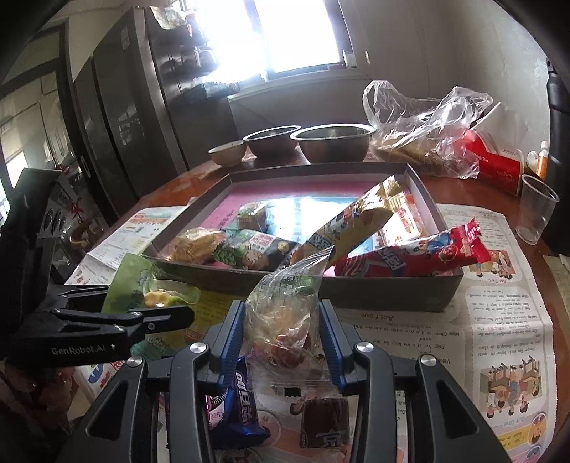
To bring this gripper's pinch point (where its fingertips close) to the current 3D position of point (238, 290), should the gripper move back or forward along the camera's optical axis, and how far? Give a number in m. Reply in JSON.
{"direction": "forward", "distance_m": 0.054}

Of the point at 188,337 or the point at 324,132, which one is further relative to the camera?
the point at 324,132

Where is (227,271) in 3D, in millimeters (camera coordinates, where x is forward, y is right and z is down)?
(163, -42, 17)

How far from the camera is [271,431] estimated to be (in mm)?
98

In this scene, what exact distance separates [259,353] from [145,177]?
1.269 m

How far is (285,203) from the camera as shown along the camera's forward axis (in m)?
0.292

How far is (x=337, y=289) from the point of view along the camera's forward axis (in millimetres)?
143

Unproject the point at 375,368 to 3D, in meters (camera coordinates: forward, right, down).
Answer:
(0.062, 0.032, 0.041)

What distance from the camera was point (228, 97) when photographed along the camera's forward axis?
3.822ft

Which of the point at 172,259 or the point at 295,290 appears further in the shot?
the point at 172,259

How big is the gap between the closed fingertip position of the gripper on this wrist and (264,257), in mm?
65

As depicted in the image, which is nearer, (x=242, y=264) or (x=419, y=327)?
(x=419, y=327)

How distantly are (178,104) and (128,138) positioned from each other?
345 millimetres

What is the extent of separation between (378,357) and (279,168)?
1.055ft

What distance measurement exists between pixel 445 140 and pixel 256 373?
14.63 inches

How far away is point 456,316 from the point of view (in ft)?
0.405

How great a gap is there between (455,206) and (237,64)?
5.043 feet

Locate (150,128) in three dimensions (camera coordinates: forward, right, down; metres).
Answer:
(0.781, -0.625, -0.574)

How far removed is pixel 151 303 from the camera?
0.473 feet

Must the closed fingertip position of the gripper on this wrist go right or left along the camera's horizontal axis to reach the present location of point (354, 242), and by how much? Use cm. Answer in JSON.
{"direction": "right", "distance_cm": 4.6}

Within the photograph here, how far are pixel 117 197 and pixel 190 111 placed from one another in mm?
858

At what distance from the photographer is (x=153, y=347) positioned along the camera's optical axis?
0.528 ft

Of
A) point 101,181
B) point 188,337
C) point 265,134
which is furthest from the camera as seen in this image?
point 101,181

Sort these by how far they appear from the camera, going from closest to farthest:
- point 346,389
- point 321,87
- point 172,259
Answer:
point 346,389 → point 172,259 → point 321,87

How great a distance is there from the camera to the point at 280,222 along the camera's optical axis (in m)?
0.258

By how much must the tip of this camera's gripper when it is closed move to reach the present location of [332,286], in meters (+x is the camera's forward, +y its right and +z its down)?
(0.013, 0.032, -0.011)

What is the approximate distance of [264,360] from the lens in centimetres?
9.3
